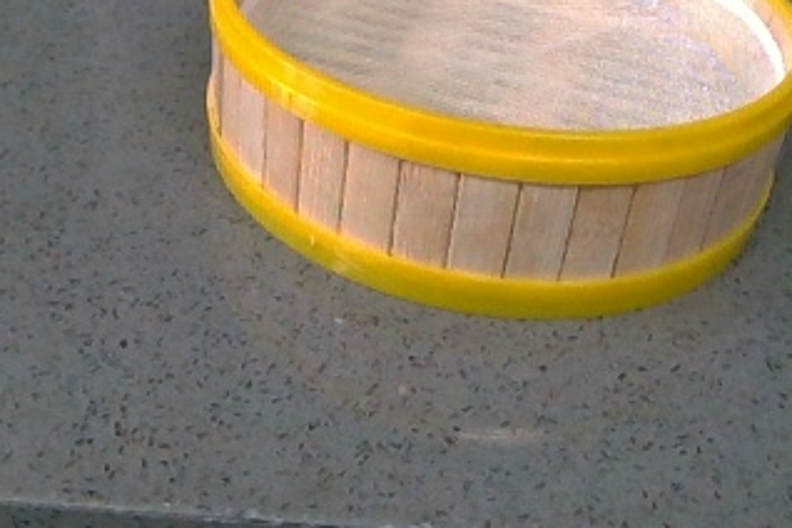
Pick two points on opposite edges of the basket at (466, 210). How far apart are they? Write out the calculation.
Real size ≈ 18.7 cm
Opposite edges: (212, 61), (779, 142)
Apparent size = √((779 − 212)² + (142 − 61)²) = 573 px
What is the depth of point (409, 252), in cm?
30.8
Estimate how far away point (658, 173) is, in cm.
28.8
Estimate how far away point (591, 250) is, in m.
0.301
